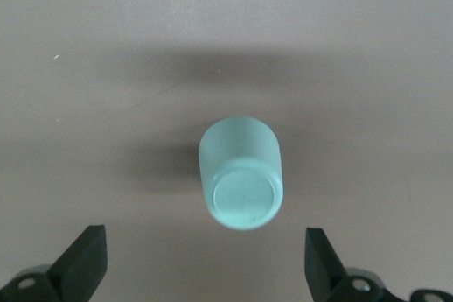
Which way to the light blue cup from the tool tip, left or right? -> right
How far in front of the tool tip does the light blue cup sit along the gripper's pointing direction, ignoring sideways offset? -> 8.2 cm
How should the TCP move vertically in its camera image, up or down, to point straight at the light blue cup? -> up
